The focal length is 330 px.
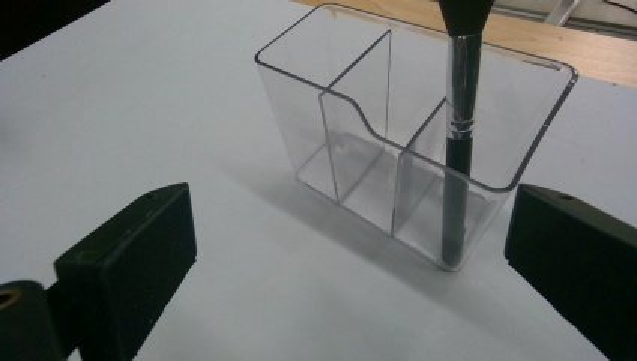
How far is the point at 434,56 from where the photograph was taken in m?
0.164

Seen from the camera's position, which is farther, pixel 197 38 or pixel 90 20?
pixel 90 20

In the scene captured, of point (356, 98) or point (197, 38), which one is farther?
point (197, 38)

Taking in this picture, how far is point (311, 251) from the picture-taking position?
0.206 metres

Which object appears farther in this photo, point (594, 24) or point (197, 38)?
point (594, 24)

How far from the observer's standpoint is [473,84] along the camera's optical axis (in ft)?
0.459

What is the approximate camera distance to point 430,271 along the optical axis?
18.9 centimetres

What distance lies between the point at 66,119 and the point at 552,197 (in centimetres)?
39.5

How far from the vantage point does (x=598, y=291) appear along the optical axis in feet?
0.228

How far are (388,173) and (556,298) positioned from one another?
82 millimetres

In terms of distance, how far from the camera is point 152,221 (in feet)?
0.236

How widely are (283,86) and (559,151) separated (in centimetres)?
19.7

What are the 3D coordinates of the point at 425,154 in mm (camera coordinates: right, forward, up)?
(55, 166, 13)

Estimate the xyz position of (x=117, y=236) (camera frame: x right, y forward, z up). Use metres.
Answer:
(-0.040, 0.064, -0.011)

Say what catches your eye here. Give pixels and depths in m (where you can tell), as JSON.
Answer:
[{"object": "clear acrylic organizer", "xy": [353, 142]}, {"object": "makeup brush", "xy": [460, 128], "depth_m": 0.149}]

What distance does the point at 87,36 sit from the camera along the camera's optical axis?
0.414 m

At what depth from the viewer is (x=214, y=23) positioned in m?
0.389

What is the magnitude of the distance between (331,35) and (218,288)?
6.53 inches
